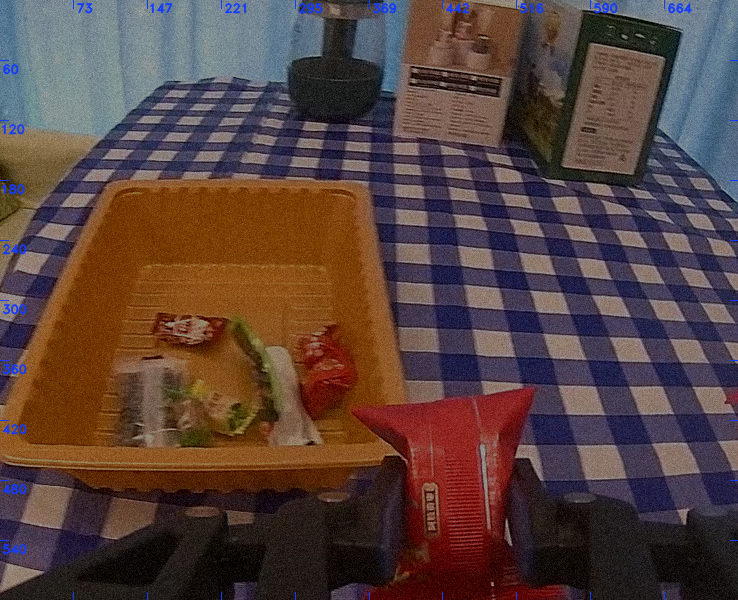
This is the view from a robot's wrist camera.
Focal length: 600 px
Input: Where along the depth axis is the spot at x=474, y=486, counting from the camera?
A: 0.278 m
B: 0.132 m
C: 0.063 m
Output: B
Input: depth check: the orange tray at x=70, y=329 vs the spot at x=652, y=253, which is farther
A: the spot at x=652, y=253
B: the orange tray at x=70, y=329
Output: A
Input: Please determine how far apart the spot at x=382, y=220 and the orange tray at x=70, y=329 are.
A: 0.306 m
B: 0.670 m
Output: A
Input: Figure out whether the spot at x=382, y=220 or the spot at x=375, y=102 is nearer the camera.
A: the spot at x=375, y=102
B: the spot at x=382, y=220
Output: B
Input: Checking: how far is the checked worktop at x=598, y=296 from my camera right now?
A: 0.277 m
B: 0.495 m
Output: B
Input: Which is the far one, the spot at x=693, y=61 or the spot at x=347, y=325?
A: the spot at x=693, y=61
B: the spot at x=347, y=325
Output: A
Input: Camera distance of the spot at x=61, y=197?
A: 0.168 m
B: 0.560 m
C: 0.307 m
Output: B
